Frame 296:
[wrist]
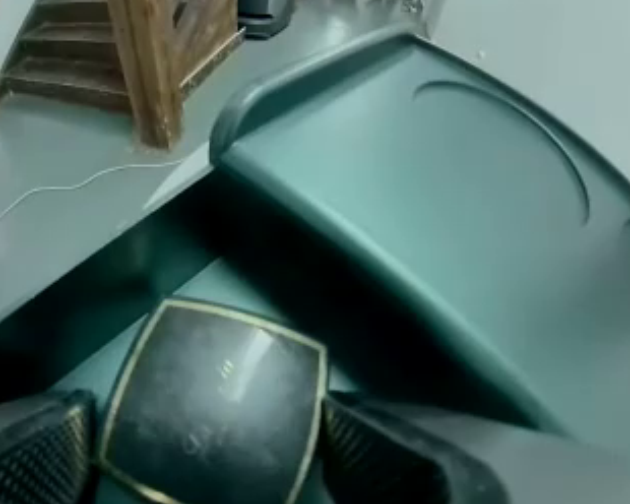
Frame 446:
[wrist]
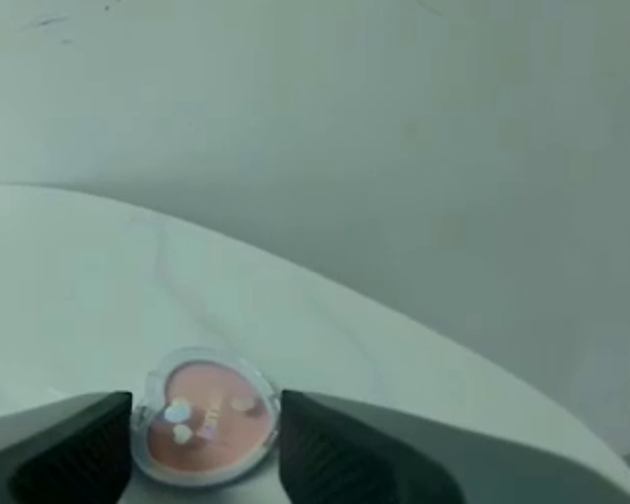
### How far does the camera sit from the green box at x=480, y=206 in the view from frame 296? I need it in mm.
Approximately 94 millimeters.

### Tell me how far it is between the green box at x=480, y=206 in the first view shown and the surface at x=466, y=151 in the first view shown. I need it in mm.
Close to 26 millimeters.

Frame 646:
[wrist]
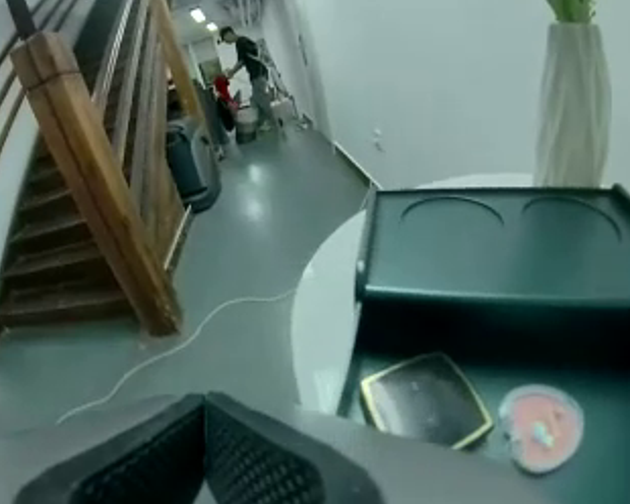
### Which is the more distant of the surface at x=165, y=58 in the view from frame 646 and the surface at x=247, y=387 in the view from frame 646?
The surface at x=165, y=58 in the view from frame 646 is more distant.

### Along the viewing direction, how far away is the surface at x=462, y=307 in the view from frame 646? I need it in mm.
About 198 millimeters from the camera.

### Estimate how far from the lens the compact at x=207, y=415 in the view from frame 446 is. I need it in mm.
100 millimeters.

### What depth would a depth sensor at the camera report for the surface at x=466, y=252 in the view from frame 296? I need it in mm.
Looks like 83 millimeters.

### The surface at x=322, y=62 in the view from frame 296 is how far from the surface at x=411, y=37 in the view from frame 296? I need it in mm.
I get 83 millimeters.

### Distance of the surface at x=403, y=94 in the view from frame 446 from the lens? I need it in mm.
Close to 200 millimeters.

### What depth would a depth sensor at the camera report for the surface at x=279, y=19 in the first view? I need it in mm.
Estimated at 1885 millimeters.

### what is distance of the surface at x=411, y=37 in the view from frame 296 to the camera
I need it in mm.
Somewhere near 147 millimeters.

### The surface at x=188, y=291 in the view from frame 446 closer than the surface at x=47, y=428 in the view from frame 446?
No

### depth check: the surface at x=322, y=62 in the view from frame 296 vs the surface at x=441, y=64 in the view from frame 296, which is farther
I think the surface at x=441, y=64 in the view from frame 296.

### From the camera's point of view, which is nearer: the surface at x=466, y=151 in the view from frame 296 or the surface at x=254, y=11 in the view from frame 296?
The surface at x=466, y=151 in the view from frame 296, I think.

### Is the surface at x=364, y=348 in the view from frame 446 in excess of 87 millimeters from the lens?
Yes

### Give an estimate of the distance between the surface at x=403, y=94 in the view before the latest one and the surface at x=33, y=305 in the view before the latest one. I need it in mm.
My estimate is 274 millimeters.

